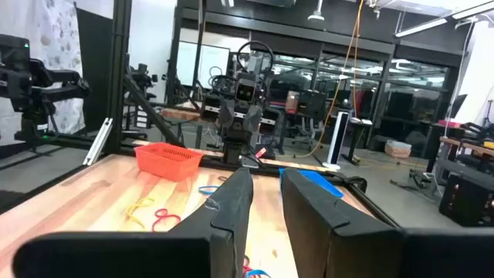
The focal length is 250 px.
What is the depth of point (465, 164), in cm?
312.8
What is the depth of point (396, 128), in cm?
466.7
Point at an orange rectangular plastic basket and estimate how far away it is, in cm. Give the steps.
Position in the image: (167, 161)
Endpoints: (136, 152), (196, 169)
Apparent span = sqrt((196 - 136)^2 + (169 - 152)^2) = 62 px
Real span: about 16.2 cm
Depth = focal length * real span / apparent span = 250 * 16.2 / 62 = 65.3 cm
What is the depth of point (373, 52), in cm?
428.0
